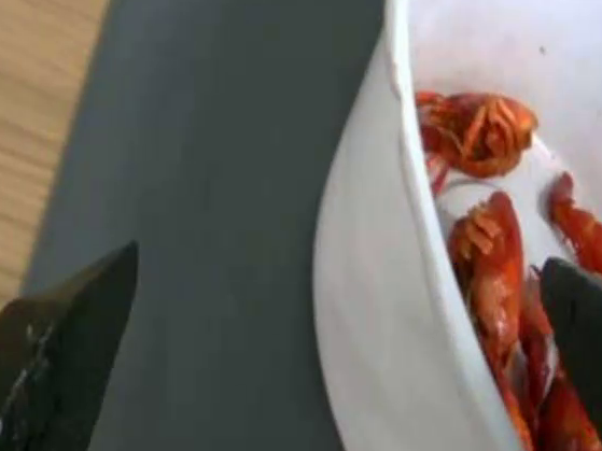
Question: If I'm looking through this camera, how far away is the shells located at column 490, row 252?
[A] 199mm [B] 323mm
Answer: [A] 199mm

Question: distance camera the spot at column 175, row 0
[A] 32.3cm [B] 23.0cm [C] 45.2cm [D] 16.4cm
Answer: [B] 23.0cm

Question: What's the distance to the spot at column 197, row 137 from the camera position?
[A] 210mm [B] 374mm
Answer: [A] 210mm

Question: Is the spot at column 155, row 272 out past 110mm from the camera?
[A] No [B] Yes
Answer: [B] Yes

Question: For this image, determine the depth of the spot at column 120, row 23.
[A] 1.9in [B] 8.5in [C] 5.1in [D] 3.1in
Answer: [B] 8.5in

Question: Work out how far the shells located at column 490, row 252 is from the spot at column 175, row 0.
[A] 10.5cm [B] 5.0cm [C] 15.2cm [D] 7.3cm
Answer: [C] 15.2cm

